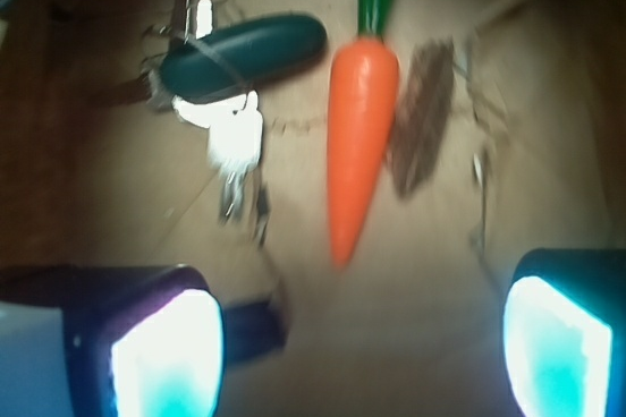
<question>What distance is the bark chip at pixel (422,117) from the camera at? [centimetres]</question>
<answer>17.4 centimetres</answer>
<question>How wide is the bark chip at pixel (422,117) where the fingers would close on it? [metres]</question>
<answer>0.024 metres</answer>
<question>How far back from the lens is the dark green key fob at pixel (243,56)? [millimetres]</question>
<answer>163 millimetres</answer>
